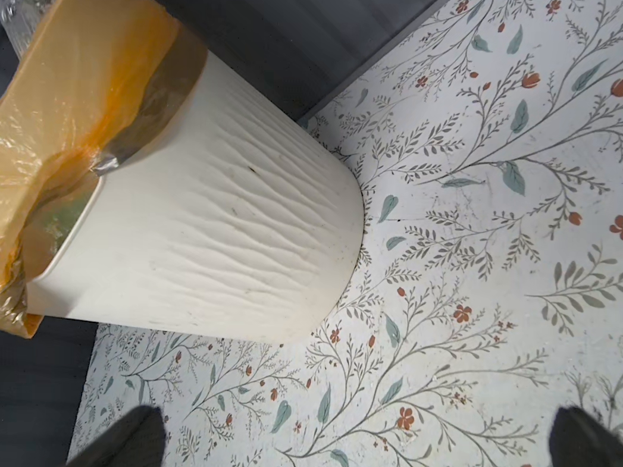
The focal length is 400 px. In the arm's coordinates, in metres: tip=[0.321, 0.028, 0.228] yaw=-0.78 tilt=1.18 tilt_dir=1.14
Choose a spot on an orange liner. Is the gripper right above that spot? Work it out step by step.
Orange liner: at (53, 97)
Where the gripper would land: (588, 457)
Gap right in the image ≈ -0.150 m
Gap up in the image ≈ 0.151 m
Image right, in the arm's axes = (cos(yaw), sin(yaw)) = (cos(-0.78), sin(-0.78)) = (0.711, -0.703)
Image up, in the arm's axes = (-sin(yaw), cos(yaw)) = (0.703, 0.711)
Move = gap right · image right + gap up · image up = -0.150 · (0.711, -0.703) + 0.151 · (0.703, 0.711) = (0.000, 0.213) m
Target = tip + move = (0.321, 0.028) + (0.000, 0.213) = (0.321, 0.241) m
Length of the move = √(0.000² + 0.213²) = 0.213 m
Lined up (within 0.02 m)? 0.213 ≥ 0.02, so no
